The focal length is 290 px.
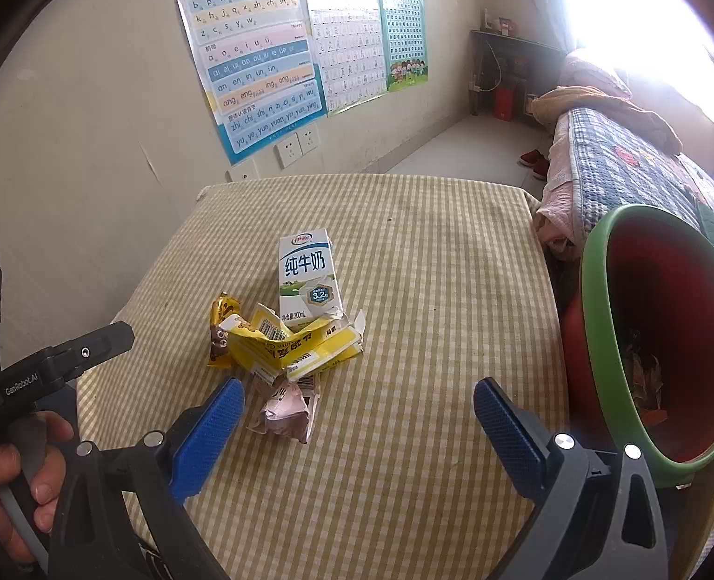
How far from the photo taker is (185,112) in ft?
1.60

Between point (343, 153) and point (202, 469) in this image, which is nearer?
point (202, 469)

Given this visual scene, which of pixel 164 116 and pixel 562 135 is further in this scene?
pixel 562 135

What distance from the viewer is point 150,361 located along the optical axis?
259mm

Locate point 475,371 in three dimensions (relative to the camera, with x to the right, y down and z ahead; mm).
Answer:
(98, 67, 216)

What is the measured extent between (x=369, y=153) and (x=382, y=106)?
0.23 metres

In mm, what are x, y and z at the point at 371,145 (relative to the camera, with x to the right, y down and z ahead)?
(63, -625, 1124)

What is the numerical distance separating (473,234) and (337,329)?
204 mm

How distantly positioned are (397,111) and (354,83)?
0.35 m

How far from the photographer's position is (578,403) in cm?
17.1

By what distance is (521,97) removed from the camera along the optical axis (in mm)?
1567

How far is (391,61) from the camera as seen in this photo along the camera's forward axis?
3.071 feet

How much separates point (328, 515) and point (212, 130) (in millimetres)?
784

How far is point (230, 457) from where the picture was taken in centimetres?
19.2

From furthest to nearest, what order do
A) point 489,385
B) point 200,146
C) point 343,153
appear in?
point 343,153 → point 200,146 → point 489,385

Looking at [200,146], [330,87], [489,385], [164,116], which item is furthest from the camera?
[330,87]

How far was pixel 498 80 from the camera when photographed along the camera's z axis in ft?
5.08

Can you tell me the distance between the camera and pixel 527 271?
27.0 cm

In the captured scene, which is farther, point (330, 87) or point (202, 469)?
point (330, 87)

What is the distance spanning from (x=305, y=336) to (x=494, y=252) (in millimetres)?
226

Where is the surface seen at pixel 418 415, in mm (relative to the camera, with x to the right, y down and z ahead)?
(48, 96, 201)

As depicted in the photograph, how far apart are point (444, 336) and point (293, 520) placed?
0.20m

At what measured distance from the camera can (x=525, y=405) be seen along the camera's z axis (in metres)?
0.19
